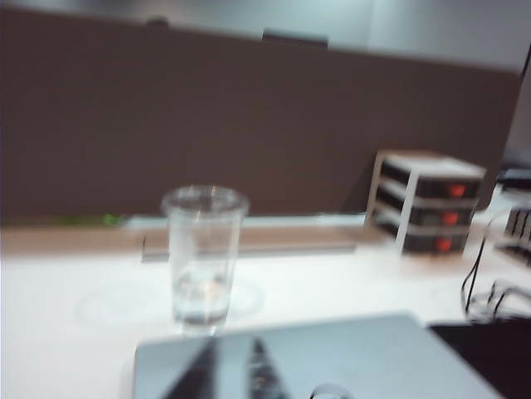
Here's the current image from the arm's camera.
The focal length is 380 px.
Along where the gripper points, the separation between its tips and the cup is 25 centimeters.
Along where the gripper points, the separation between its tips and the laptop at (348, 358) is 19 centimeters.
In the left-right direction, the cup is displaced from the claw by 7 centimeters to the left.
Lining up the fingers on the laptop means moving them 8 centimeters to the right and 24 centimeters down.
